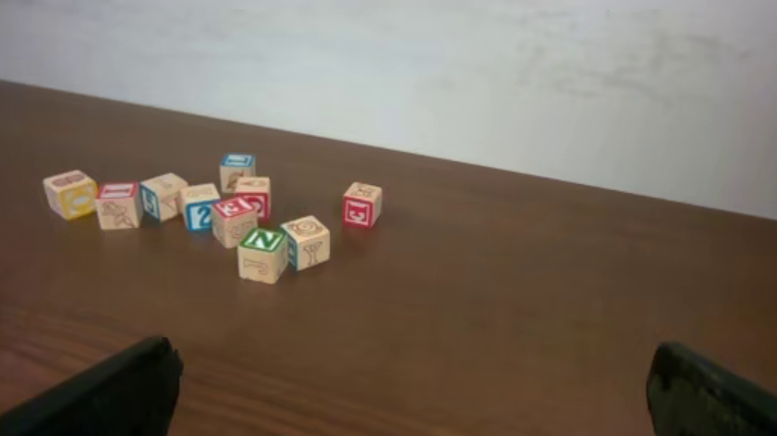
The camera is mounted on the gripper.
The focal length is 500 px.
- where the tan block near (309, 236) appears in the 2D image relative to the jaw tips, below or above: above
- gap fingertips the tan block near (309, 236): 318mm
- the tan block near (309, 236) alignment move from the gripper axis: left by 84mm / down by 135mm
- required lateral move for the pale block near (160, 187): left
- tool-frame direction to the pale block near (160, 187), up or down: down
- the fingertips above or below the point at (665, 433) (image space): above
